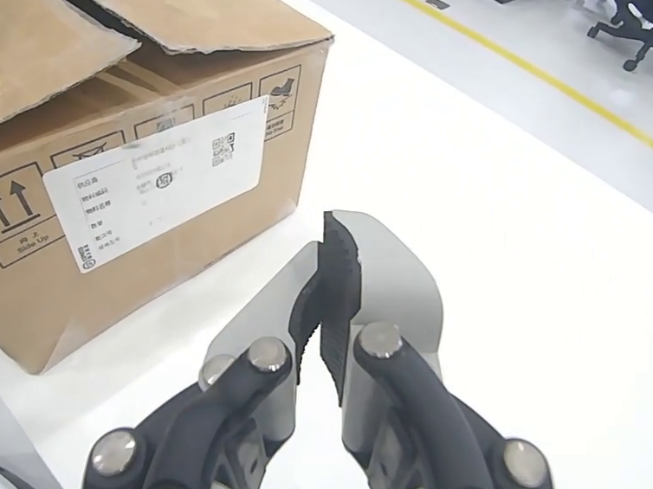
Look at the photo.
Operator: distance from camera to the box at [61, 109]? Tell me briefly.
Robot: 7.0 in.
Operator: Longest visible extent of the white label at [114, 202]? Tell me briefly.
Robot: Looks like 4.9 in.
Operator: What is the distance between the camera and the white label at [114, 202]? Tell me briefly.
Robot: Roughly 8.5 in from the viewpoint.
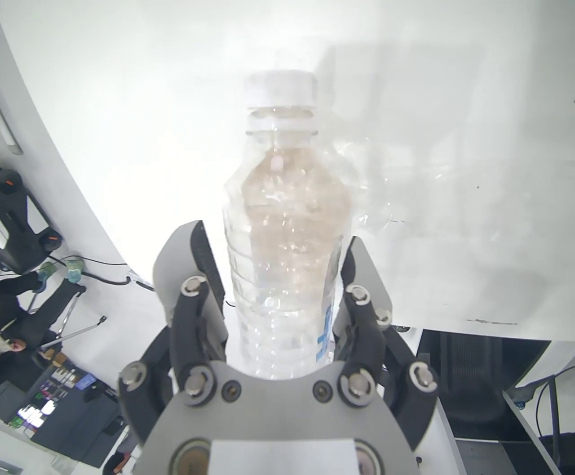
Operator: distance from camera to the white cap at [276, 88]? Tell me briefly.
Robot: 4.3 in.
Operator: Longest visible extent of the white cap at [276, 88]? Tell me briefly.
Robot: Looks like 1.5 in.
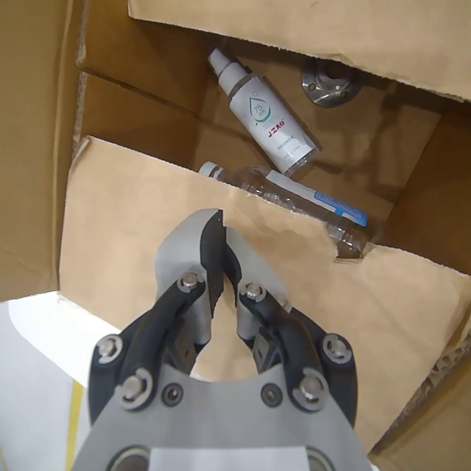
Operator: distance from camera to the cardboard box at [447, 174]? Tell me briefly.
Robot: 6.0 in.
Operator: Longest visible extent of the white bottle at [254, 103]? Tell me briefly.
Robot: Looks like 5.4 in.
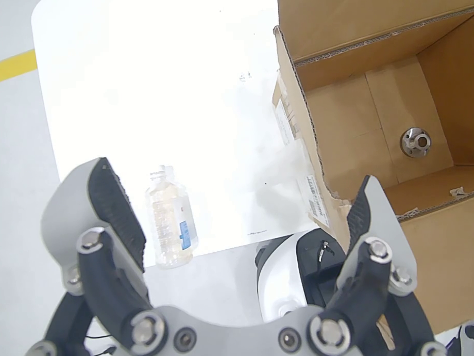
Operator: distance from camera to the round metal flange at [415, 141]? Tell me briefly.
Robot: 17.1 in.
